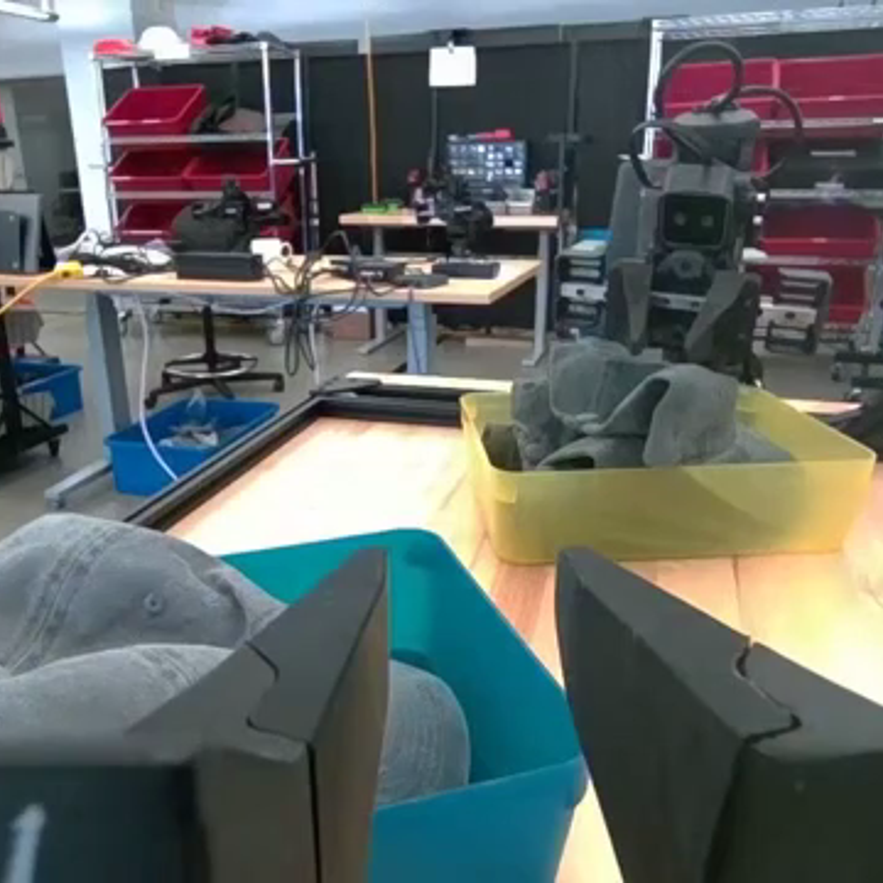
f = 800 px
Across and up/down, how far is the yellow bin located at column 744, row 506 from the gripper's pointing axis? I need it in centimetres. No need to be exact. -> Right 19 centimetres / down 14 centimetres
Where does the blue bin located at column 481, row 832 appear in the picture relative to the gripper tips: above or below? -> Below
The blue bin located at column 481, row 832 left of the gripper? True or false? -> False
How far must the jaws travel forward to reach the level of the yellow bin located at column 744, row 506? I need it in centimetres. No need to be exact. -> 34 centimetres
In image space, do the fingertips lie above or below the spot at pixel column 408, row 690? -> Above
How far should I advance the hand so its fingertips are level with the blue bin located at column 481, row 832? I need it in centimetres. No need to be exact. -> 10 centimetres
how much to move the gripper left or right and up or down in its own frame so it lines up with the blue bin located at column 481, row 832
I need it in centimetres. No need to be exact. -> Right 1 centimetre / down 15 centimetres
